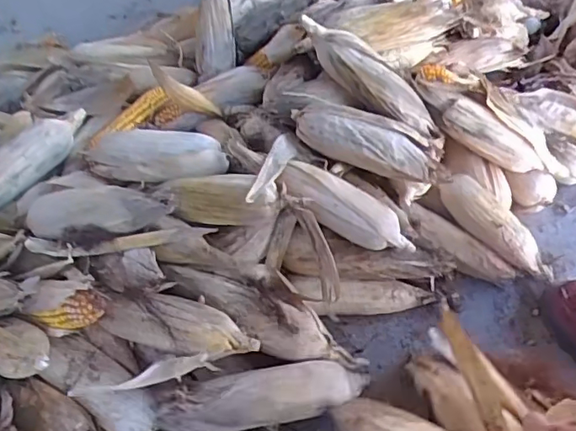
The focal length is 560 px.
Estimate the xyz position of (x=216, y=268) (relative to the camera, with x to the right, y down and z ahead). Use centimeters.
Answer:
(-8.7, 6.5, 68.5)

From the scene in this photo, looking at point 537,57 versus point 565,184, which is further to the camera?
point 537,57

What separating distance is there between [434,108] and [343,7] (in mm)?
202

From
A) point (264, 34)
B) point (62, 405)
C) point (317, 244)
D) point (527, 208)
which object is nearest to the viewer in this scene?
point (62, 405)

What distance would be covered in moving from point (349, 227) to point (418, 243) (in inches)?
4.01

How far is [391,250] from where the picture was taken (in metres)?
0.713

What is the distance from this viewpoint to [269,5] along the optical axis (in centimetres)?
97.6

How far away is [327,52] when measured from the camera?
745 mm

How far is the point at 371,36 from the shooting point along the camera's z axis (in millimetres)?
810

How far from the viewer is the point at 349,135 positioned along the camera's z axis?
0.721 meters

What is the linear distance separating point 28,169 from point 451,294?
59.0 cm

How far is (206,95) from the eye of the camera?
0.827 metres

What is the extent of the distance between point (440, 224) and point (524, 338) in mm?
181

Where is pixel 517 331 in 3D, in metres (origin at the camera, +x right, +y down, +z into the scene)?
(0.297, 0.150, 0.727)

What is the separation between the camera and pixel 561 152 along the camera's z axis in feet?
2.679

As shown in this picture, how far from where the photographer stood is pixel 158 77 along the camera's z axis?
30.45 inches

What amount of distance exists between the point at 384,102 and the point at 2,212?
20.67 inches

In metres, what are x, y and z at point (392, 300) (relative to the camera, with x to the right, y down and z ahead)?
(0.137, 0.111, 0.734)

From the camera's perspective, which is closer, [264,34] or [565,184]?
[565,184]

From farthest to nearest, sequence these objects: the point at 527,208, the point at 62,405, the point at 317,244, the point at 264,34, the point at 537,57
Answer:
the point at 537,57 → the point at 264,34 → the point at 527,208 → the point at 317,244 → the point at 62,405

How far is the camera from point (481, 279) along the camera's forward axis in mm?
777

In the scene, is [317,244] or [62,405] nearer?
[62,405]

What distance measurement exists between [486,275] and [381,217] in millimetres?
186
